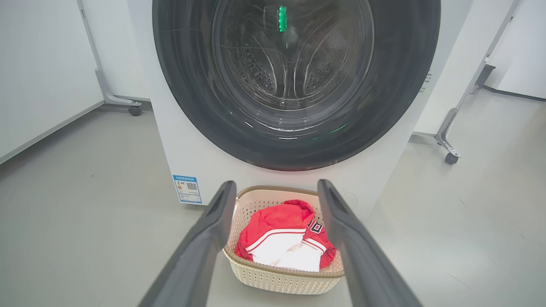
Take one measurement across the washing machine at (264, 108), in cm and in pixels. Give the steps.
True size ≈ 60.6 cm
Opposite edges: (153, 108), (422, 108)
Size in pixels = 422 − 153 = 269 px
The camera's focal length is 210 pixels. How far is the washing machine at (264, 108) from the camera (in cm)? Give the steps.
Distance = focal length × true size ÷ size in pixels = 210 × 60.6 ÷ 269 = 47.3 cm
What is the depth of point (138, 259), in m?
0.447
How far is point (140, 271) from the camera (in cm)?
43.0
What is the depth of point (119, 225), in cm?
49.2
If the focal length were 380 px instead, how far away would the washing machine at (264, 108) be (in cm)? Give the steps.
Distance = focal length × true size ÷ size in pixels = 380 × 60.6 ÷ 269 = 85.6 cm
